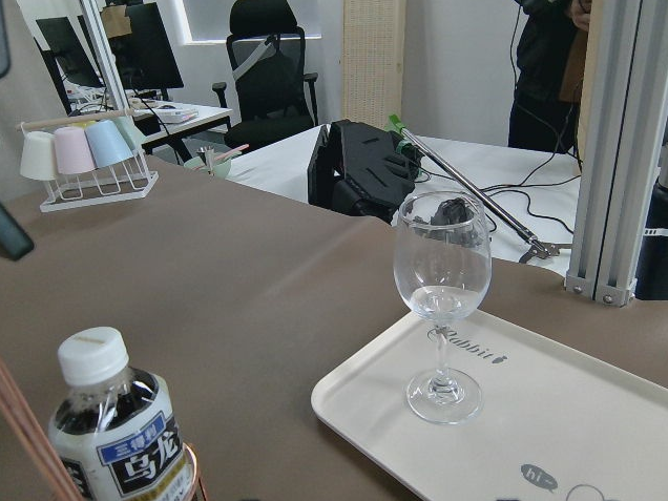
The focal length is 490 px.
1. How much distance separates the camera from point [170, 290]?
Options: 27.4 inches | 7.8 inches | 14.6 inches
27.4 inches
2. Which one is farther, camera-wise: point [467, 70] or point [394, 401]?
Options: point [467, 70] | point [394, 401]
point [467, 70]
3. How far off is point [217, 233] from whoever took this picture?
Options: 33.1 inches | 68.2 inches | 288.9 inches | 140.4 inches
33.1 inches
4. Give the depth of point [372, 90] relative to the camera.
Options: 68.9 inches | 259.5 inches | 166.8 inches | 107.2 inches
107.2 inches
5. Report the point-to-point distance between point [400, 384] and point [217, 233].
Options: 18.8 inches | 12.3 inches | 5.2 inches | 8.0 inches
18.8 inches
